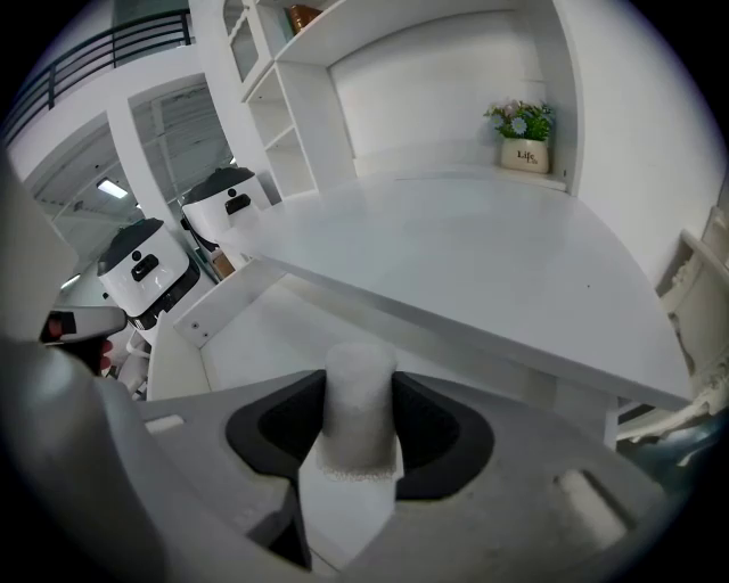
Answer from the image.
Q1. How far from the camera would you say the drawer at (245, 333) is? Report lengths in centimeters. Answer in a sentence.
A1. The drawer at (245, 333) is at a depth of 29 cm.

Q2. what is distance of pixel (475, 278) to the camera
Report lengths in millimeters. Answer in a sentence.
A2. Pixel (475, 278) lies at roughly 92 mm from the camera.

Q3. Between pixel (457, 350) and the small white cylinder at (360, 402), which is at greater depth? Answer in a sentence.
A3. Depth comparison of pixel (457, 350) and the small white cylinder at (360, 402): the farther is pixel (457, 350).

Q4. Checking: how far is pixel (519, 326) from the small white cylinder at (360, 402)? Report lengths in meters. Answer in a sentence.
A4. The actual distance between pixel (519, 326) and the small white cylinder at (360, 402) is close to 0.09 m.

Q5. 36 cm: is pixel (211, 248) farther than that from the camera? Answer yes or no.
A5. yes

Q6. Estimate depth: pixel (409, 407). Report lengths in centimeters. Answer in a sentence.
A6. Pixel (409, 407) appears at a camera distance of 7 cm.

